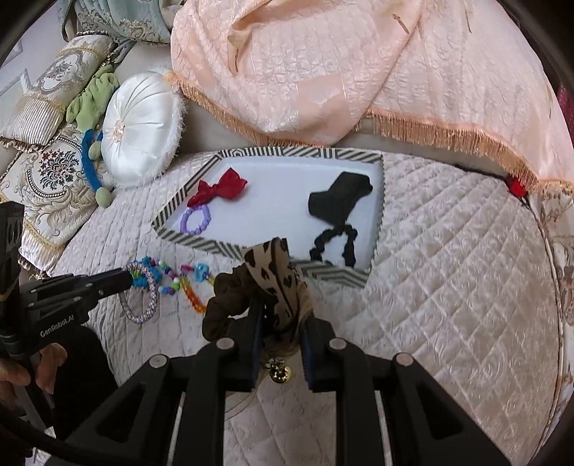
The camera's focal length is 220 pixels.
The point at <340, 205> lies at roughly 258 millimeters from the camera.
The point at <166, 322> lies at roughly 238 millimeters from the camera.
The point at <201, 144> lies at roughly 608 millimeters from the camera.
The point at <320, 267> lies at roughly 212 millimeters from the camera.
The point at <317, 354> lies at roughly 72 millimeters from the camera.
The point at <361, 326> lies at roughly 193 millimeters from the camera.
